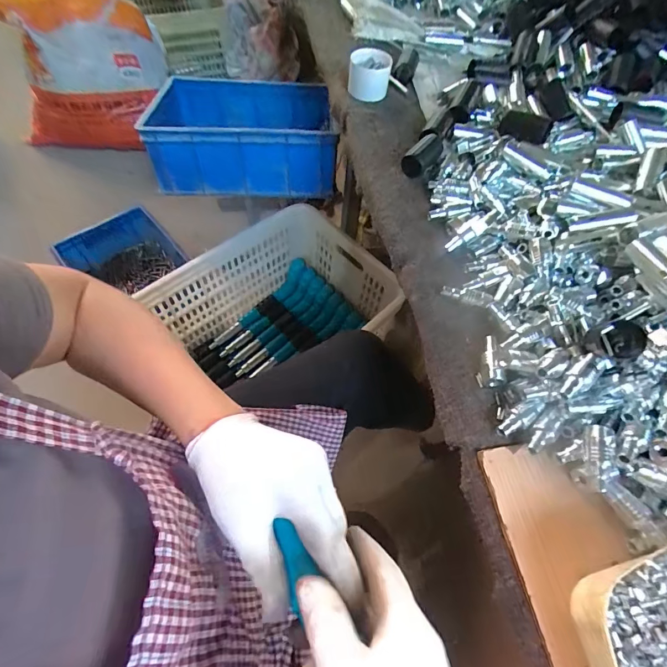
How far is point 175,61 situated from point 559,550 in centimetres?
188.4

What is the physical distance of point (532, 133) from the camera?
534 millimetres

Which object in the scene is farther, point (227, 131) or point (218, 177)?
point (218, 177)

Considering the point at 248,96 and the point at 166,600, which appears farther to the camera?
the point at 248,96

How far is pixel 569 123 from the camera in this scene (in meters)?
0.61

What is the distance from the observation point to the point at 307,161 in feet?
2.63

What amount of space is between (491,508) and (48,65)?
5.459ft

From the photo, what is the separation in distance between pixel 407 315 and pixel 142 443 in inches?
34.80

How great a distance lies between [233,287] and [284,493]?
29.62 inches

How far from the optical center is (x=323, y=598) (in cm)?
21.9

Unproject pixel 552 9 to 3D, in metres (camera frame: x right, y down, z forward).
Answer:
(0.410, -0.606, 0.727)

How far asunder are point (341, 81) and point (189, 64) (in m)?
1.24

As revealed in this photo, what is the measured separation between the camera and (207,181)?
0.84 meters

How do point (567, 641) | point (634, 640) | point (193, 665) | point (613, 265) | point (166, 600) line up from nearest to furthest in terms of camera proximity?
point (166, 600), point (193, 665), point (634, 640), point (567, 641), point (613, 265)

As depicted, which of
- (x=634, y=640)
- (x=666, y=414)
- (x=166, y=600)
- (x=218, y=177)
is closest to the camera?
(x=166, y=600)

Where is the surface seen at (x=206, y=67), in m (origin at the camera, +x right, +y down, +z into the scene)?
(-0.492, -1.026, 1.498)

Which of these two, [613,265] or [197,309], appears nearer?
[613,265]

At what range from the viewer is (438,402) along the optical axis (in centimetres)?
40.3

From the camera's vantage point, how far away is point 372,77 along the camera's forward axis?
2.041ft

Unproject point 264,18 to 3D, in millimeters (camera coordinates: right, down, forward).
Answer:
(-266, -1207, 1487)

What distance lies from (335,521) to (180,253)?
108.0 centimetres

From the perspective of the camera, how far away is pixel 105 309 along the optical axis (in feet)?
1.11

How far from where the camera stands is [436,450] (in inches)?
35.93
